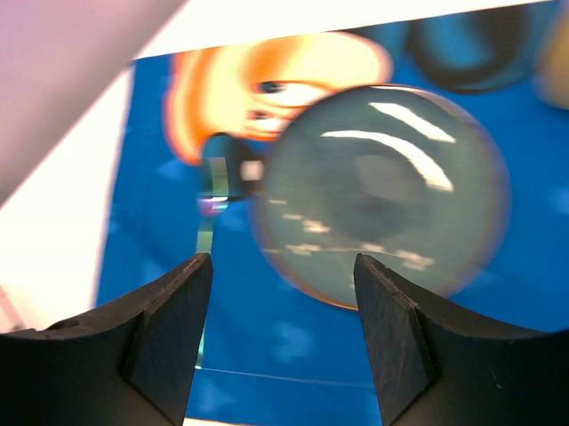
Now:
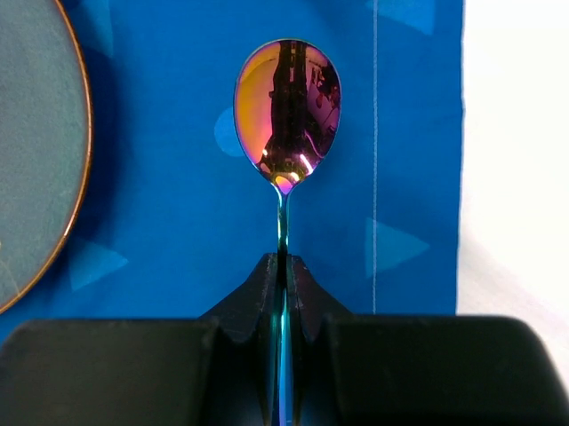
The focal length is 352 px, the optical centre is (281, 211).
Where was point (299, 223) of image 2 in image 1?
out of view
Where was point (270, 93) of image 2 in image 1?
out of view
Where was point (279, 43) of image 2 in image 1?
out of view
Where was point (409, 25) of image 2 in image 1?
out of view
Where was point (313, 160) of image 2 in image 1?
out of view
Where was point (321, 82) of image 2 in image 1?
out of view
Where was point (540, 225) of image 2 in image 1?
out of view
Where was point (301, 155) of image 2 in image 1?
out of view
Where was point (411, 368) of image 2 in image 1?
on the gripper
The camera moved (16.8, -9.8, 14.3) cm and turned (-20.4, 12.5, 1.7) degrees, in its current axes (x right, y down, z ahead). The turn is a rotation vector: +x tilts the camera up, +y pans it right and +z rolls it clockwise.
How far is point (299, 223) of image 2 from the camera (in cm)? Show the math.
In image 1: out of view, so can't triangulate
Depth by eye ≈ 17.9 cm
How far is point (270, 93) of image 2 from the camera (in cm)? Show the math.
In image 1: out of view, so can't triangulate
Depth by eye ≈ 12.4 cm
